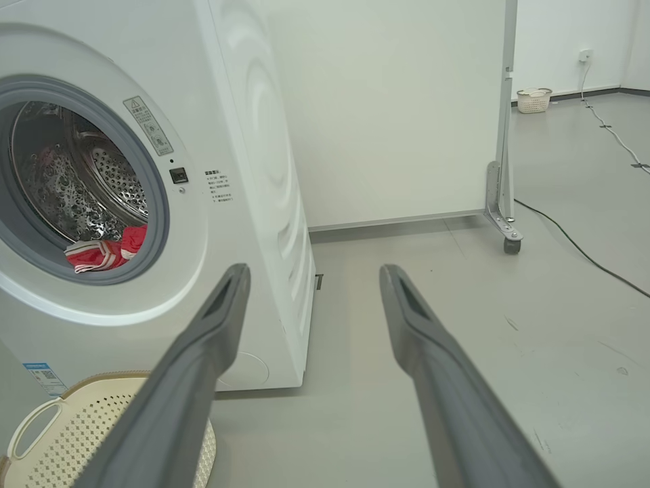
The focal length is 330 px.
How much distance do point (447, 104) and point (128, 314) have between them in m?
0.875

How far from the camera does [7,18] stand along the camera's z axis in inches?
13.40

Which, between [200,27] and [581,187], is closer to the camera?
[200,27]

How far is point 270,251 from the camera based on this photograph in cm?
51.5

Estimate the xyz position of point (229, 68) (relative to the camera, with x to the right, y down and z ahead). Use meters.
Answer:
(-0.121, -0.221, 0.424)

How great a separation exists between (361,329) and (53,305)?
619 mm

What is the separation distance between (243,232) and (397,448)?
41.3cm

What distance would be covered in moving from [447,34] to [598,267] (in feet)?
2.202

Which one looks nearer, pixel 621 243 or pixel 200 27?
pixel 200 27

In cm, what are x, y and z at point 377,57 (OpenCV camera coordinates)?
(12.5, -45.0, 84.2)

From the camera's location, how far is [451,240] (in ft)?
3.523

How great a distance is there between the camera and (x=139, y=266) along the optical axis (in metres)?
0.509

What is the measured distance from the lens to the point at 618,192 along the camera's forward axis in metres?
1.200

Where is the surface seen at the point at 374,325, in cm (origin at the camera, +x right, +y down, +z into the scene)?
(11.6, 19.2, 77.4)

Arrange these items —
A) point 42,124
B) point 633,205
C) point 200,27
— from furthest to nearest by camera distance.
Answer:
point 633,205, point 42,124, point 200,27

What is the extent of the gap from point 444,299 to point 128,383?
710 mm

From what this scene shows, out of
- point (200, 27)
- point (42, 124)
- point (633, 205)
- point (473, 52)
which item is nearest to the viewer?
point (200, 27)

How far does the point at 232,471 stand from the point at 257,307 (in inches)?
10.85

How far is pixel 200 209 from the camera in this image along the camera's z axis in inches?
18.21

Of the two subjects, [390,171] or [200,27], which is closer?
[200,27]

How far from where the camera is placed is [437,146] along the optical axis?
0.948 metres

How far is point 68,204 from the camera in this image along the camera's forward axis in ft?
1.870

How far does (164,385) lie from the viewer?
0.207 feet
